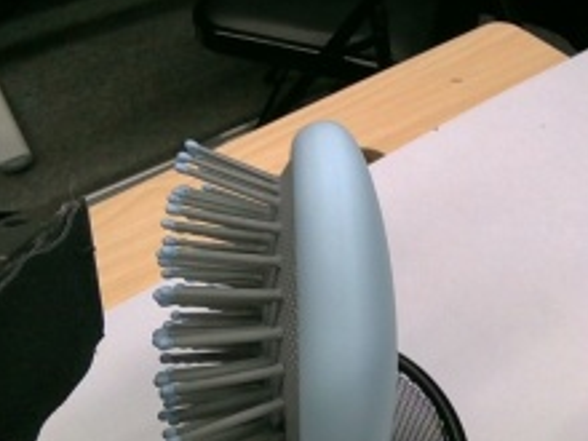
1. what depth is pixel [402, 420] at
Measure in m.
About 0.232 m from the camera.
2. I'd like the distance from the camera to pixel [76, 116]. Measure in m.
It's 1.456 m away.
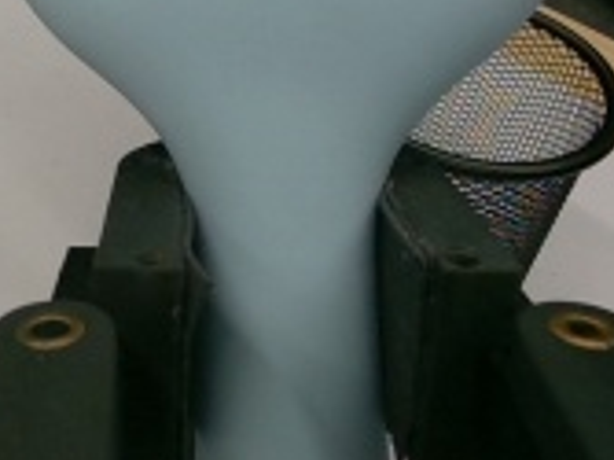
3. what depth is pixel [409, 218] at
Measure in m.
About 0.086 m from the camera.
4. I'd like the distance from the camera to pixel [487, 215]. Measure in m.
It's 0.228 m away.
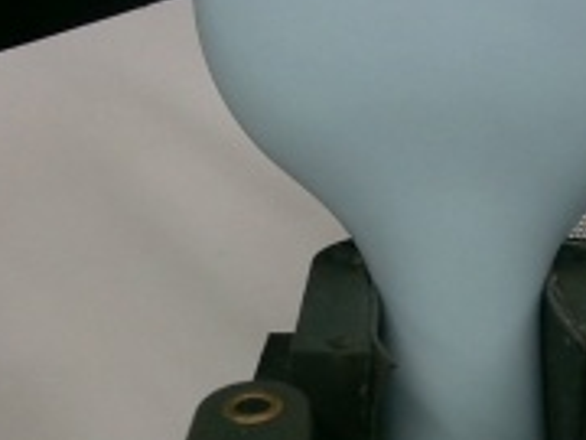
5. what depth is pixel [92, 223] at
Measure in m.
About 0.367 m from the camera.
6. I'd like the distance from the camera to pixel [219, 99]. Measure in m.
It's 0.448 m away.
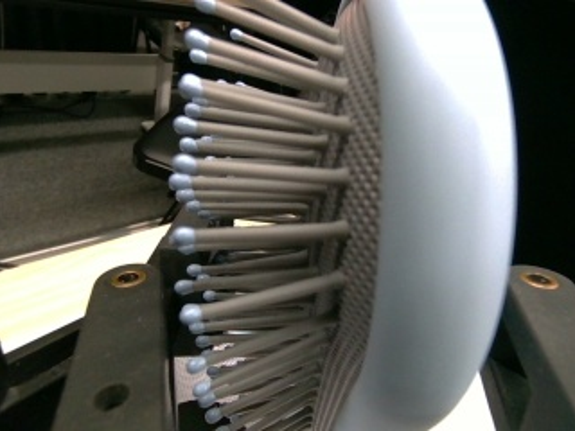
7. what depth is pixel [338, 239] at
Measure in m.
About 0.072 m from the camera.
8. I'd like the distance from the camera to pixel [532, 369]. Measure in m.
It's 0.062 m away.
